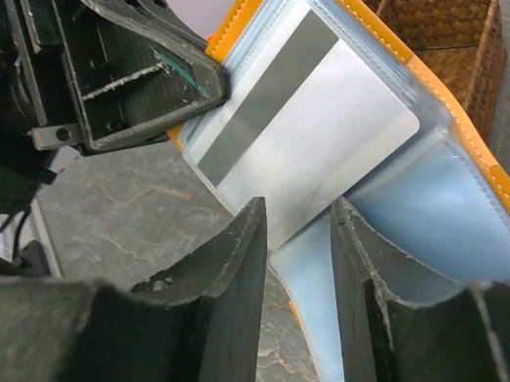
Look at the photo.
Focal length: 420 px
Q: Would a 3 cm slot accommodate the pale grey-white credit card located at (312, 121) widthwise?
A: No
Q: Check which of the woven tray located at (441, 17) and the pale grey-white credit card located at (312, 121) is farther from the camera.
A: The woven tray
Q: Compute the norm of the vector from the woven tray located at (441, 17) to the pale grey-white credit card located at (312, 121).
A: 34.6 cm
